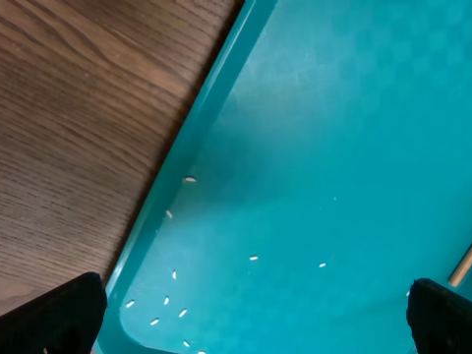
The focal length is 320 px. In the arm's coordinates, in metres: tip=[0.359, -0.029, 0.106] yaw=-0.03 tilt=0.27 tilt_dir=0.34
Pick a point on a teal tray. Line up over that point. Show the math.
Teal tray: pixel (369, 122)
Spot straight below the gripper: (210, 170)
Gap right in the image ≈ 0.104 m
Gap up in the image ≈ 0.026 m
Image right, in the arm's axes = (cos(yaw), sin(yaw)) = (cos(-0.03), sin(-0.03)) = (1.000, -0.030)
Image up, in the arm's axes = (-sin(yaw), cos(yaw)) = (0.030, 1.000)
Move = gap right × image right + gap up × image up = 0.104 × (1.000, -0.030) + 0.026 × (0.030, 1.000) = (0.105, 0.023) m
New position = tip + move = (0.359, -0.029) + (0.105, 0.023) = (0.464, -0.006) m
Distance to move = √(0.105² + 0.023²) = 0.107 m
Lined up already (within 0.02 m)? 0.107 ≥ 0.02, so no
